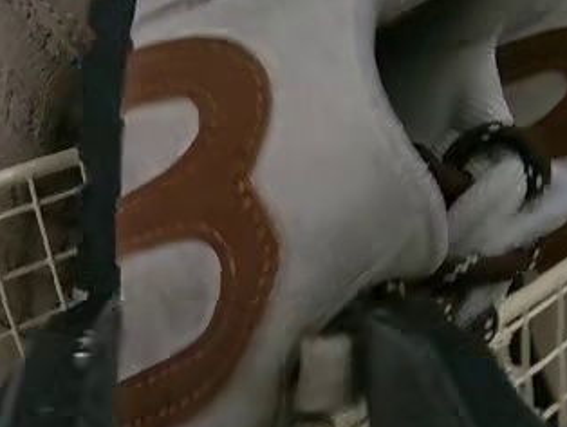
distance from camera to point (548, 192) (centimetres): 11.3
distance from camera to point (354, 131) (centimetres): 9.4
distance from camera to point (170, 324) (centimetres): 10.0
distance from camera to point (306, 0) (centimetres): 10.3
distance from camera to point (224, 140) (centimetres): 9.9
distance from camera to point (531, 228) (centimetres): 11.1
